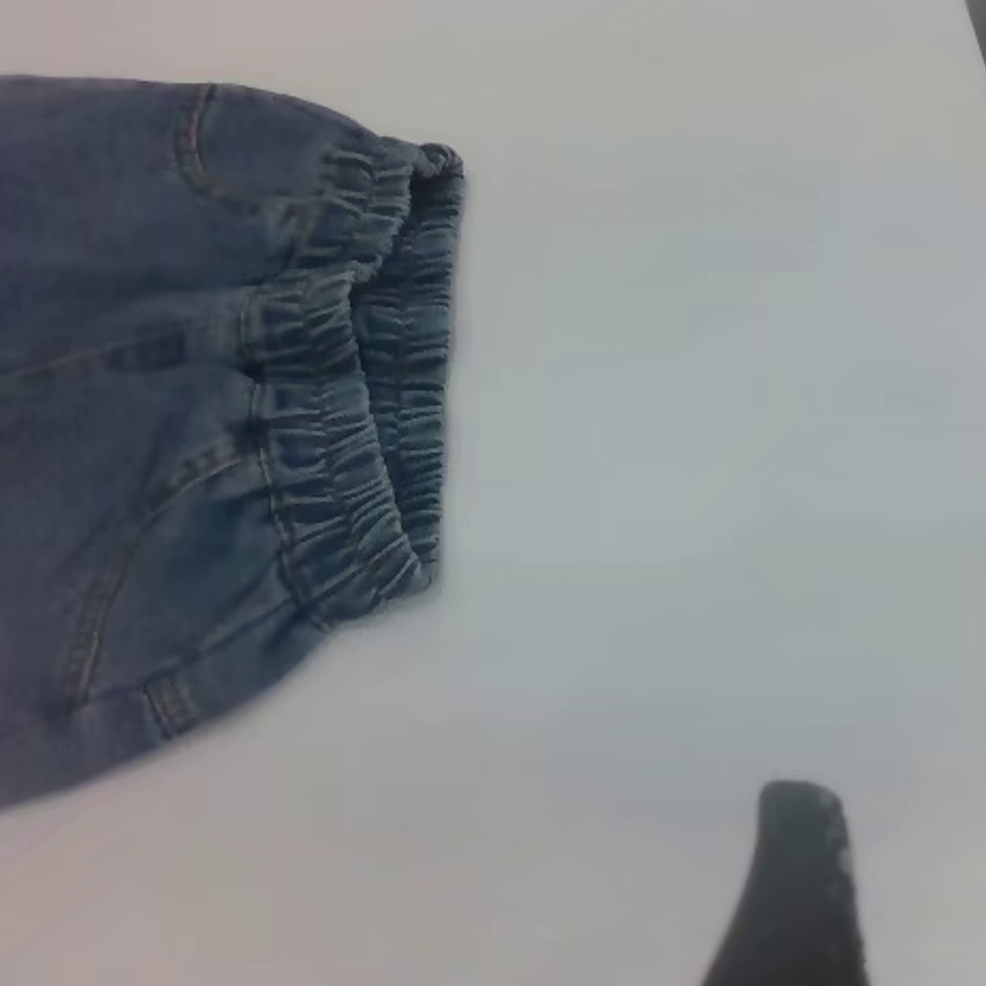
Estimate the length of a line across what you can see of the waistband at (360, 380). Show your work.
Actual size ≈ 7.3 cm
Edge pixels: (253, 374), (445, 386)
Size in pixels = √((445 − 253)² + (386 − 374)²) = 192 px
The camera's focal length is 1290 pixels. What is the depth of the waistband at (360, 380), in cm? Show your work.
Distance from the camera = focal length × actual size / size in pixels = 1290 × 7.3 / 192 = 49.0 cm
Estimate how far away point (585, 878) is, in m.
0.41
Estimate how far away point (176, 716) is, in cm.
43.8
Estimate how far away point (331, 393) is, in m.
0.50
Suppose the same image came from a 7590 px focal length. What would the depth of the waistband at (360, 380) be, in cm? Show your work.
Distance from the camera = focal length × actual size / size in pixels = 7590 × 7.3 / 192 = 288.6 cm
